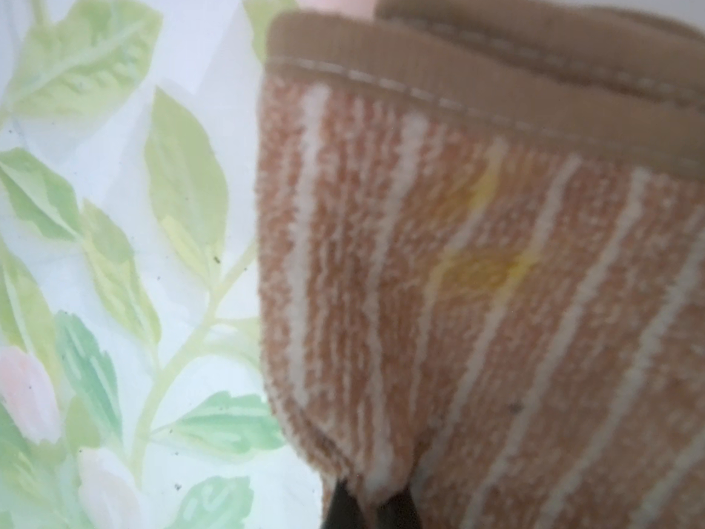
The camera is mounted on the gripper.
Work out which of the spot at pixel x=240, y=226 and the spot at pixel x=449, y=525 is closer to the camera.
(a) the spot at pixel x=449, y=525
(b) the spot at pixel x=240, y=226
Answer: a
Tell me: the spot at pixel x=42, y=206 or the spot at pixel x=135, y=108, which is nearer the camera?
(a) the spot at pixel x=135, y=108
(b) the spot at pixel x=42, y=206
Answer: a
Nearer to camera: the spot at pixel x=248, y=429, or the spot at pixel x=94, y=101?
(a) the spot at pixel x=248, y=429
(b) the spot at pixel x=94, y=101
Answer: b
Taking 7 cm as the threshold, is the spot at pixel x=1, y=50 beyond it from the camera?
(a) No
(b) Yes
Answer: b
